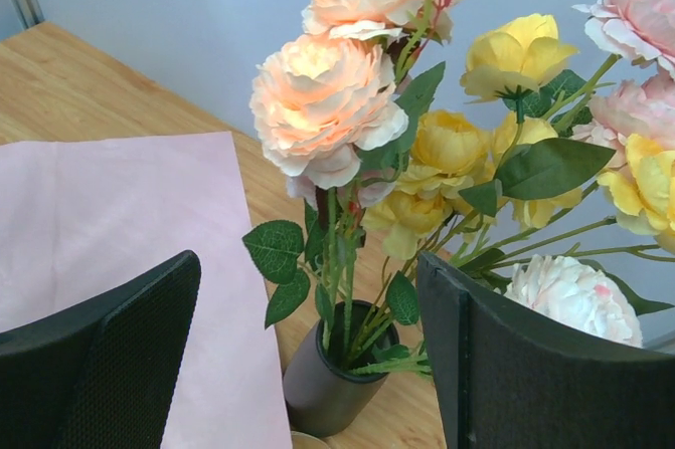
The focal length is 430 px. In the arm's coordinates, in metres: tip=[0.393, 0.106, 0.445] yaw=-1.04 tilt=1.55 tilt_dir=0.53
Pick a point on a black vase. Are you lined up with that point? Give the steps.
Black vase: pixel (327, 394)
Going straight down, the gripper lands: below the image
Error right in the image ≈ 0.065 m
Error up in the image ≈ 0.033 m
Image right, in the arm's axes = (cos(yaw), sin(yaw)) = (cos(-1.04), sin(-1.04)) = (0.506, -0.862)
Image up, in the arm's axes = (-sin(yaw), cos(yaw)) = (0.862, 0.506)
Move = error right * image right + error up * image up = 0.065 * (0.506, -0.862) + 0.033 * (0.862, 0.506) = (0.061, -0.039) m
Target = tip + move = (0.393, 0.106) + (0.061, -0.039) = (0.454, 0.067) m
Length of the move = sqrt(0.061^2 + (-0.039)^2) = 0.072 m
Lined up (within 0.02 m)? 0.072 >= 0.02, so no
